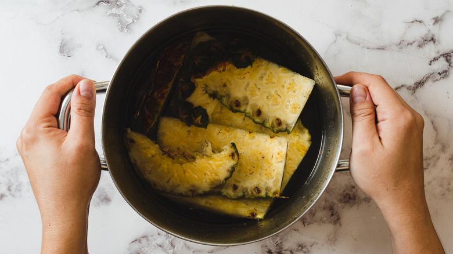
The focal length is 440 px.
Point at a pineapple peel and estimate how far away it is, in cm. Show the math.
Pixel: (250, 152)
Edge pixels: (160, 123), (281, 176)
Size in the image = √((281 - 160)² + (176 - 123)²) = 132 px
Real size ≈ 14.2 cm
Distance from the camera = focal length × real size / size in the image = 440 × 14.2 / 132 = 47.3 cm
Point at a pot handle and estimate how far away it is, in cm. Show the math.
Pixel: (67, 112)
Edge pixels: (72, 89), (100, 167)
Size in the image = √((100 - 72)² + (167 - 89)²) = 83 px
Real size ≈ 8.1 cm
Distance from the camera = focal length × real size / size in the image = 440 × 8.1 / 83 = 42.9 cm
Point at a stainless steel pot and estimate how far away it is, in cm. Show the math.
Pixel: (312, 118)
Edge pixels: (61, 122), (342, 127)
Size in the image = √((342 - 61)² + (127 - 122)²) = 281 px
Real size ≈ 30.0 cm
Distance from the camera = focal length × real size / size in the image = 440 × 30.0 / 281 = 47.0 cm
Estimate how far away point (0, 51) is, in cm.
51.6
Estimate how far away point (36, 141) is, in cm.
42.8
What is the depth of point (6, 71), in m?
0.516
